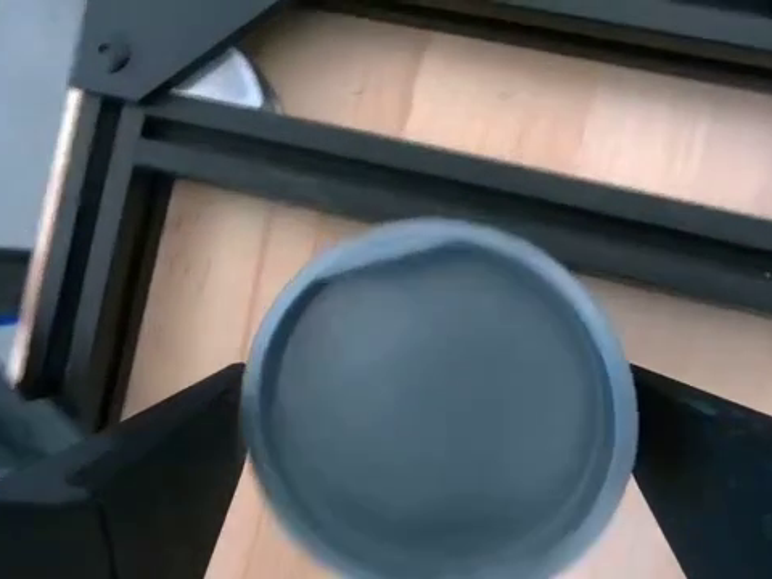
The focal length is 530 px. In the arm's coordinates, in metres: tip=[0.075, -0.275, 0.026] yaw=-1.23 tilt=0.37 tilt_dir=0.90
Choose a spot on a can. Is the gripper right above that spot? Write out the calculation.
Can: at (439, 391)
Going straight down, the gripper lands at: (442, 382)
Gap right in the picture: about 0.000 m
Gap up in the picture: about 0.000 m
Picture right, in the arm's axes = (cos(yaw), sin(yaw)) = (cos(-1.23), sin(-1.23)) = (0.334, -0.942)
Picture up, in the arm's axes = (-sin(yaw), cos(yaw)) = (0.942, 0.334)
Move = gap right * picture right + gap up * picture up = 0.000 * (0.334, -0.942) + 0.000 * (0.942, 0.334) = (0.000, 0.000) m
Target = tip + move = (0.075, -0.275) + (0.000, 0.000) = (0.075, -0.275) m
Length of the move = sqrt(0.000^2 + 0.000^2) = 0.000 m
Lined up (within 0.02 m)? 0.000 < 0.02, so yes
